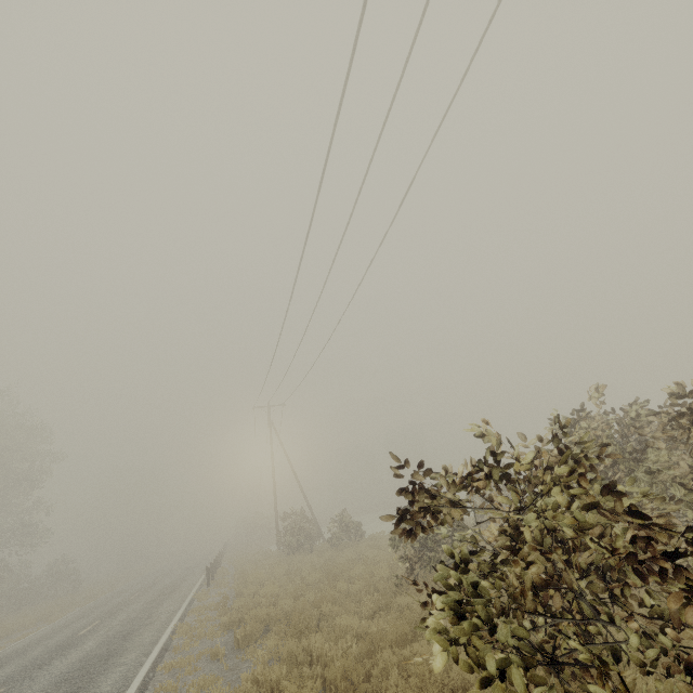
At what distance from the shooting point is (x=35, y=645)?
526 inches

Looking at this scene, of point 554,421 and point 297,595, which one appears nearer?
point 554,421

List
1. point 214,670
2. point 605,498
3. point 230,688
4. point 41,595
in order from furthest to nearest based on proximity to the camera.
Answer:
point 41,595
point 214,670
point 230,688
point 605,498

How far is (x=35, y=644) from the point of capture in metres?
13.6

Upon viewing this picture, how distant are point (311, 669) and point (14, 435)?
3318 centimetres

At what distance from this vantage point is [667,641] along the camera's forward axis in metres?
2.56

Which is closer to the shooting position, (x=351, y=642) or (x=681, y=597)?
(x=681, y=597)

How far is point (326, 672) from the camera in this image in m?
5.66

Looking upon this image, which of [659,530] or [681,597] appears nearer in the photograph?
[681,597]

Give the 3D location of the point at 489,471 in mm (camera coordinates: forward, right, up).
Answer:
(3094, 1281, -1117)

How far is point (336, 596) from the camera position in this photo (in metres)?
10.1

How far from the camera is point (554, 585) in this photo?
122 inches

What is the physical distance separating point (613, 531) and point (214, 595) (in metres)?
19.1

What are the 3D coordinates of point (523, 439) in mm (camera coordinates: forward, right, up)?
(3906, 1996, -1044)

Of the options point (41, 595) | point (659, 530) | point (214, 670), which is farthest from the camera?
point (41, 595)

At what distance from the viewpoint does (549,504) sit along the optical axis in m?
2.80

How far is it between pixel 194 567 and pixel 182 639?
2303cm

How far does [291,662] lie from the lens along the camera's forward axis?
6633 mm

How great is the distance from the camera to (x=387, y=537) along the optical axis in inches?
792
